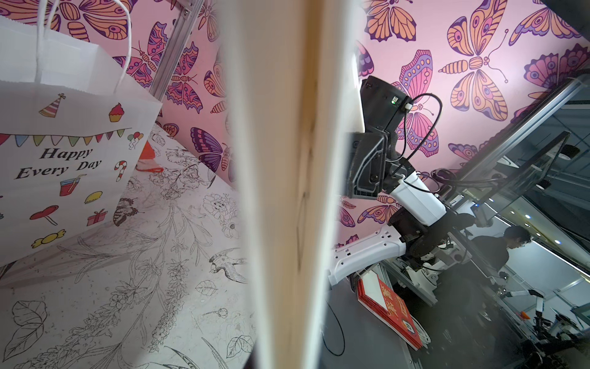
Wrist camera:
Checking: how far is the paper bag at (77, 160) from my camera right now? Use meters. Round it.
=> I'd estimate 0.27 m.
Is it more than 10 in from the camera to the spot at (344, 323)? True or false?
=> true
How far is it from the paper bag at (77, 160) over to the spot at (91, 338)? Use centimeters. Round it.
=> About 23 cm.
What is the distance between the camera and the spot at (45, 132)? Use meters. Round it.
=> About 0.23 m.
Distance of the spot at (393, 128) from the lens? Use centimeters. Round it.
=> The depth is 29 cm.
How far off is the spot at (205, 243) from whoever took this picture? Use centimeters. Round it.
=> 53 cm or so.
